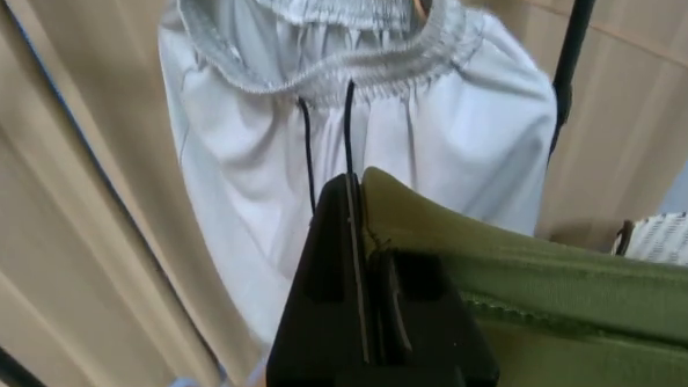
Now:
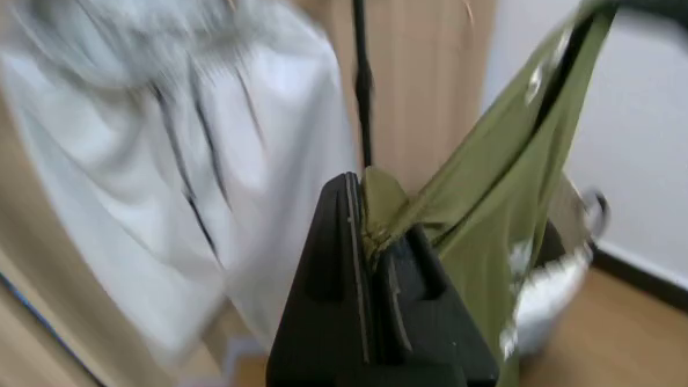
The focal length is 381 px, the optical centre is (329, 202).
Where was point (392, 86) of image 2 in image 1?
[582, 97]
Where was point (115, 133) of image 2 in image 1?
[251, 132]
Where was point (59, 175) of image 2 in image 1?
[194, 159]
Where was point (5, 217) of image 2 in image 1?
[148, 181]
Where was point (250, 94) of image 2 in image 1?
[415, 130]
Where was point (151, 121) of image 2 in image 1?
[289, 127]
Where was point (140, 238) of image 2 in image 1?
[256, 237]
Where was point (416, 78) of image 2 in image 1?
[620, 90]
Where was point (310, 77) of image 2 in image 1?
[509, 123]
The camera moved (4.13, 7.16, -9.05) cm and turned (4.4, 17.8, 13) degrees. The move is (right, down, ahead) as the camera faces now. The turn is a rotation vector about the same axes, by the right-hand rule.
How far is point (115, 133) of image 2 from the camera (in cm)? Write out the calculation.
Match in image 1: (251, 132)
Lens distortion: small
Corrected for the turn = (251, 132) rotated by (-4.4, -17.8, -13) degrees = (104, 191)
Disparity in y = 191 − 133 = 58 px
Pixels from centre = 191 − 202 = -11 px
Depth = (focal length × move down − pixels from centre × move ahead) ÷ disparity = (381 × 7.16 − (-11) × (-9.05)) ÷ 58 = (2727.96 − 99.55) ÷ 58 = 2628.41 ÷ 58 = 45.3 cm
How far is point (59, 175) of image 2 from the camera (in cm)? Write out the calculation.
Match in image 1: (194, 159)
Lens distortion: small
Corrected for the turn = (194, 159) rotated by (-4.4, -17.8, -13) degrees = (36, 235)
Disparity in y = 235 − 175 = 60 px
Pixels from centre = 235 − 202 = 33 px
Depth = (focal length × move down − pixels from centre × move ahead) ÷ disparity = (381 × 7.16 − 33 × (-9.05)) ÷ 60 = (2727.96 − (-298.65)) ÷ 60 = 3026.61 ÷ 60 = 50.4 cm
